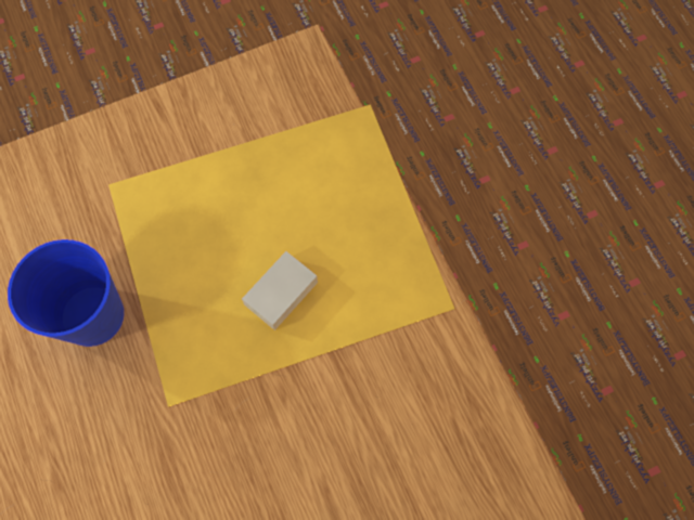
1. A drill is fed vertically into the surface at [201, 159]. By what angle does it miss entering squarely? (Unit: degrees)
4°.
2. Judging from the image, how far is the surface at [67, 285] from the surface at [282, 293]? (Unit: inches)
8.4 inches.
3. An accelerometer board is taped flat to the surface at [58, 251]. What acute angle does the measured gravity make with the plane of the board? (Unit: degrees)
8°.
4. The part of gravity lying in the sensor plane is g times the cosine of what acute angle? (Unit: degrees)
70°.
